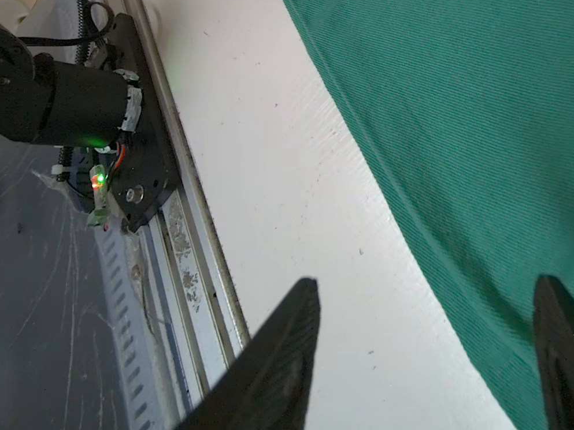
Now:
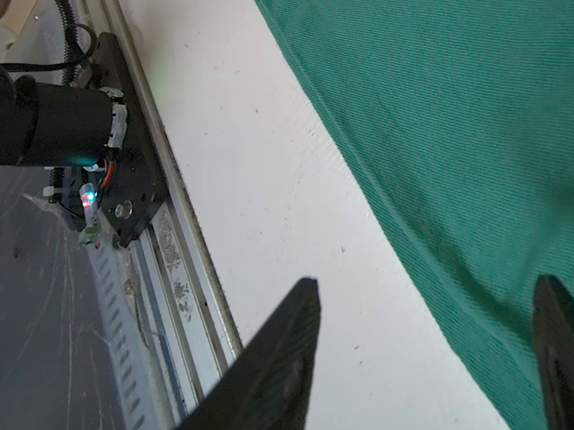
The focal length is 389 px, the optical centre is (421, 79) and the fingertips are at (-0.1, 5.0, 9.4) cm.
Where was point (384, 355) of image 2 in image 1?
[399, 363]
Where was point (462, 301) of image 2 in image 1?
[487, 317]
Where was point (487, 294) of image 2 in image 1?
[513, 311]
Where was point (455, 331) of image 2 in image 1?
[476, 345]
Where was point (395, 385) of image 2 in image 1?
[409, 394]
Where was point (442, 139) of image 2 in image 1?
[470, 150]
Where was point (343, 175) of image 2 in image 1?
[364, 177]
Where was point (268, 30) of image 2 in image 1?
[292, 24]
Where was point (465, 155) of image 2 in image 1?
[493, 169]
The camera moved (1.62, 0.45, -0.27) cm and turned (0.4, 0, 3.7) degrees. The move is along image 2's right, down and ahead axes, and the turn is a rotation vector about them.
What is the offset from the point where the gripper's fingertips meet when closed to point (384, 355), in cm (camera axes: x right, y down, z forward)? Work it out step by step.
Same point in image 1: (399, 363)
Lens distortion: small
Without the rotation = (399, 363) rotated by (-0.4, 0, -3.7) degrees = (417, 368)
Parallax in x = 417 − 384 = 33 px
Pixels from centre = 417 − 421 = -4 px
Depth = (focal length × move right − pixels from centre × move ahead) ÷ parallax = (389 × 1.62 − (-4) × (-0.27)) ÷ 33 = (630.18 − 1.08) ÷ 33 = 629.1 ÷ 33 = 19.1 cm
Right of the camera ≈ -1.8 cm
Down from the camera ≈ 12.7 cm
Offset = (right, down, depth) − fingertips = (-1.8, 12.7, 19.1) − (-0.1, 5.0, 9.4) = (-1.7, 7.7, 9.7) cm
Would closing now pinch that exact spot? no
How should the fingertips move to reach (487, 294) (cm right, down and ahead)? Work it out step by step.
Same point in image 1: (513, 311)
Lens distortion: small
Without the rotation = (513, 311) rotated by (-0.4, 0, -3.7) degrees = (528, 308)
Parallax in x = 528 − 487 = 41 px
Pixels from centre = 528 − 421 = 107 px
Depth = (focal length × move right − pixels from centre × move ahead) ÷ parallax = (389 × 1.62 − 107 × (-0.27)) ÷ 41 = (630.18 − (-28.89)) ÷ 41 = 659.07 ÷ 41 = 16.1 cm
Right of the camera ≈ 2.7 cm
Down from the camera ≈ 8.3 cm
Offset = (right, down, depth) − fingertips = (2.7, 8.3, 16.1) − (-0.1, 5.0, 9.4) = (2.8, 3.3, 6.7) cm
Would closing now pinch that exact spot? no
